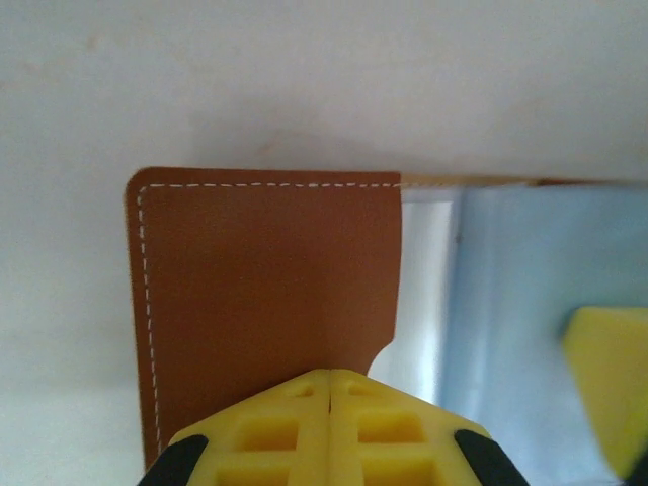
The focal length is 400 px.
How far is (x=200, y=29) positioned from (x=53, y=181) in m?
0.05

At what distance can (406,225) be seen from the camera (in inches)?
3.92

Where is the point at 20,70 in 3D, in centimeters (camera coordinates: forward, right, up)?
(8.4, -6.4, 3.7)

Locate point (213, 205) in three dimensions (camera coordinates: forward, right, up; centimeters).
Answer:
(7.6, -2.1, 0.7)

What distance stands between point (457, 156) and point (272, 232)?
0.06 m

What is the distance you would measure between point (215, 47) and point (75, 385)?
91mm

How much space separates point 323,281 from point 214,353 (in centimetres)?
2.7

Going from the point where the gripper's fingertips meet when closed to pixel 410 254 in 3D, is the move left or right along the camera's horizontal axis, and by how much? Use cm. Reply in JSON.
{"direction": "right", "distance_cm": 2.0}

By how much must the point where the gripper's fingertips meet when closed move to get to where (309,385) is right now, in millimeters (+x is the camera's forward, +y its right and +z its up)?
(-11, -5, 5)

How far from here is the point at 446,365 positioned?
110 mm

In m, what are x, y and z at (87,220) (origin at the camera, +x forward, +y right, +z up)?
(0.093, -0.056, 0.005)

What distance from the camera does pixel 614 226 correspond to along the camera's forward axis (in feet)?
0.35

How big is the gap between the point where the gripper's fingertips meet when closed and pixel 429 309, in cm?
3.4

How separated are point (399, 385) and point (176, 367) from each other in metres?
0.06

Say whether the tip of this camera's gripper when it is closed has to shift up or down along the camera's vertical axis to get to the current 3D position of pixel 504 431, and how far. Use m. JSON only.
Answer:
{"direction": "down", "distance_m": 0.019}

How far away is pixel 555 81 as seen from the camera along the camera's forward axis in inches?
4.08

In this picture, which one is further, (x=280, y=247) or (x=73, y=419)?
(x=73, y=419)

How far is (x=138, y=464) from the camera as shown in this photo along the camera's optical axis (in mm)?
110

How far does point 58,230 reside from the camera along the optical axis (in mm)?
92

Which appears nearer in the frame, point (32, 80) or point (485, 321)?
point (32, 80)

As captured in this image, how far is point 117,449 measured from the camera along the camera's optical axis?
0.11 m

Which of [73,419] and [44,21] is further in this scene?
[73,419]

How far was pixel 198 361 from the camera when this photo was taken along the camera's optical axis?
80 mm

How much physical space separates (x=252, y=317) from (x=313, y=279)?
0.58 inches

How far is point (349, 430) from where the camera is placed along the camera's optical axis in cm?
6.4
